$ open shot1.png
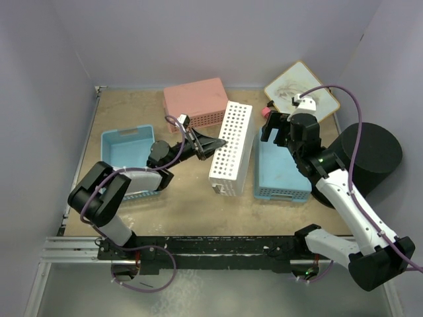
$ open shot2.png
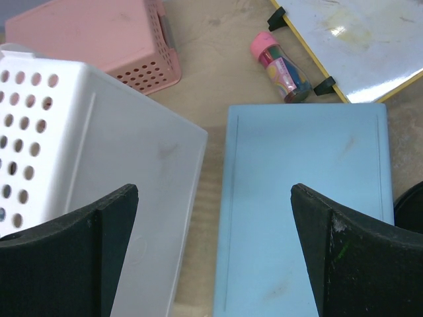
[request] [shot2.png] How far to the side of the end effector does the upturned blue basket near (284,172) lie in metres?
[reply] I'd say 0.083 metres right.
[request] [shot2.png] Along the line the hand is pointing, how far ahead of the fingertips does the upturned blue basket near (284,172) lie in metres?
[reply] That'd be 0.102 metres.
